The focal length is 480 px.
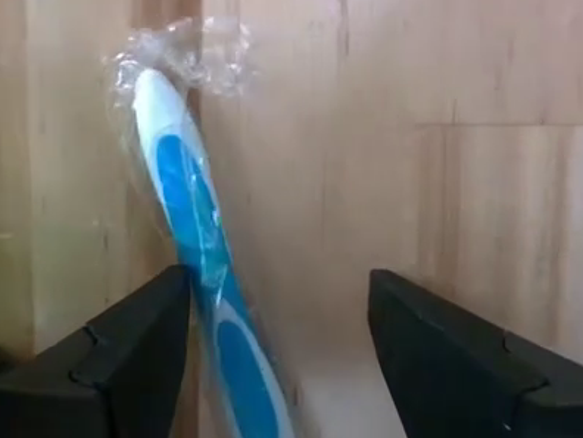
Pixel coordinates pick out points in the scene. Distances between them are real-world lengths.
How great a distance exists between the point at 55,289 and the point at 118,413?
6.5 cm

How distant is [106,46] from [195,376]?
8.0 cm

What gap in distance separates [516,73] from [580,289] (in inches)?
1.86

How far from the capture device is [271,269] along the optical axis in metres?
0.110

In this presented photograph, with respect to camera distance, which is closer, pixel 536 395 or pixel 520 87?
pixel 536 395

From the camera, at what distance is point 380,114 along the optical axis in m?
0.105

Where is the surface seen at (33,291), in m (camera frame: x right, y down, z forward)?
(-0.065, 0.018, 0.112)

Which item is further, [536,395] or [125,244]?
[125,244]

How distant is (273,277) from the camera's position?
0.361 ft

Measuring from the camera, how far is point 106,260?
11.1 centimetres

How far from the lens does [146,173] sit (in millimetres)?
109

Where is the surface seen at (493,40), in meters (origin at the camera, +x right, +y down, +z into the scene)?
(0.041, -0.037, 0.103)

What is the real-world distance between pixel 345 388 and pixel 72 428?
3.02 inches

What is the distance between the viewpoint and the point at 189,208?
10.1cm

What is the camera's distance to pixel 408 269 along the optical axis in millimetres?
108

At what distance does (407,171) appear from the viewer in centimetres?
10.6

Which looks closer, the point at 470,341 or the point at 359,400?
the point at 470,341

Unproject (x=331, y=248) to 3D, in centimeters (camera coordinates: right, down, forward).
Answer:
(0.9, 0.7, 10.9)

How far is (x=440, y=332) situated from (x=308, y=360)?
0.043 meters

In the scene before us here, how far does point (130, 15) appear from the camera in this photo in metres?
0.106
